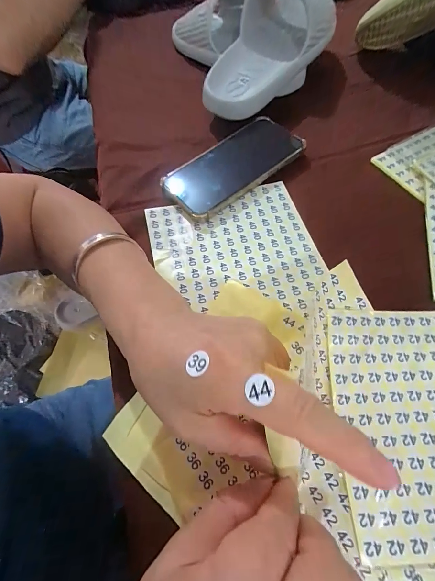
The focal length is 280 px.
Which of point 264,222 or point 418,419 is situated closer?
point 418,419

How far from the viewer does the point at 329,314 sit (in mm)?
209

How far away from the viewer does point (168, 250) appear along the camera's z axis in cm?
27.4

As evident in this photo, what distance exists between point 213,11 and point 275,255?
0.465 metres

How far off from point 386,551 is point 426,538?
0.086 ft

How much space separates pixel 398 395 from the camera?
20.6 cm

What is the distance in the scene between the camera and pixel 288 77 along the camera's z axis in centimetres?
37.0

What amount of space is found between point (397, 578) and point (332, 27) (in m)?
0.570

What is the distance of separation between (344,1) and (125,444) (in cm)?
86.9

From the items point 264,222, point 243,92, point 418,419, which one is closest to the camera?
point 418,419

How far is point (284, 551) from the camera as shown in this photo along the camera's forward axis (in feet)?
0.375

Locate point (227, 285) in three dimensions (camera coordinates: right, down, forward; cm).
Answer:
(0.9, -0.4, 25.0)

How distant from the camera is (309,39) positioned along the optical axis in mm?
364

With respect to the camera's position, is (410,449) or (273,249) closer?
(410,449)

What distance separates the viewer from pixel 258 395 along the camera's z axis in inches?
4.61

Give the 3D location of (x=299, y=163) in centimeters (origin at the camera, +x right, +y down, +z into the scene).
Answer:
(9.6, -14.8, 32.5)

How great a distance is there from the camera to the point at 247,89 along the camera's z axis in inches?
13.47

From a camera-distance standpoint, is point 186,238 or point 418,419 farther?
point 186,238

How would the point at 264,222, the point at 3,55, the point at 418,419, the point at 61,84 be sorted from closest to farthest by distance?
the point at 418,419, the point at 264,222, the point at 3,55, the point at 61,84

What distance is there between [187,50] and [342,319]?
465 mm

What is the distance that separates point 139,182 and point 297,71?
0.888 ft

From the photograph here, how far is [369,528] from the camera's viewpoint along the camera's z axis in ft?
0.566

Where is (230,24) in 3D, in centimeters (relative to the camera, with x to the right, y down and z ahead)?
(2.1, -42.0, 44.2)
